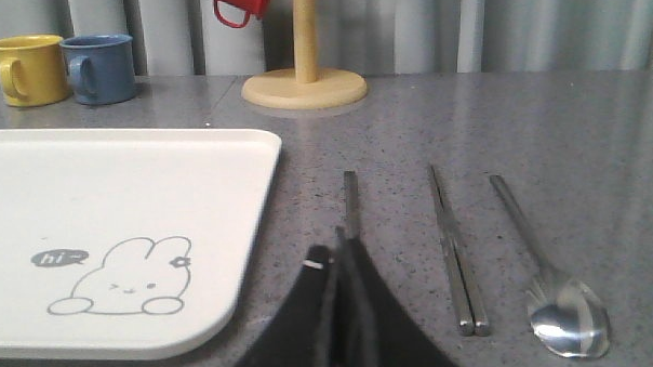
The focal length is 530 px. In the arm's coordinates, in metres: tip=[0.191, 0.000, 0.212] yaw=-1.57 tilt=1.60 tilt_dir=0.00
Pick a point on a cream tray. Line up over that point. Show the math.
Cream tray: at (128, 217)
Going straight down, the gripper lands: below the image
Error right in the image ≈ -0.142 m
Error up in the image ≈ 0.217 m
Image right, in the arm's axes = (cos(yaw), sin(yaw)) = (cos(-1.57), sin(-1.57)) = (0.001, -1.000)
Image up, in the arm's axes = (-sin(yaw), cos(yaw)) = (1.000, 0.001)
Move = error right × image right + error up × image up = -0.142 × (0.001, -1.000) + 0.217 × (1.000, 0.001) = (0.217, 0.142) m
Target = tip + move = (0.191, 0.000) + (0.217, 0.142) = (0.408, 0.142) m
Length of the move = √(0.217² + 0.142²) = 0.259 m
Lined up before the move (within 0.02 m)? 0.259 ≥ 0.02, so no
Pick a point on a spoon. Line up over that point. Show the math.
Spoon: at (548, 274)
Going straight down, the gripper lands: below the image
Error right in the image ≈ 0.111 m
Error up in the image ≈ 0.153 m
Image right, in the arm's axes = (cos(yaw), sin(yaw)) = (cos(-1.57), sin(-1.57)) = (0.001, -1.000)
Image up, in the arm's axes = (-sin(yaw), cos(yaw)) = (1.000, 0.001)
Move = error right × image right + error up × image up = 0.111 × (0.001, -1.000) + 0.153 × (1.000, 0.001) = (0.153, -0.111) m
Target = tip + move = (0.191, 0.000) + (0.153, -0.111) = (0.344, -0.111) m
Length of the move = √(0.153² + (-0.111)²) = 0.189 m
Lined up before the move (within 0.02 m)? 0.189 ≥ 0.02, so no
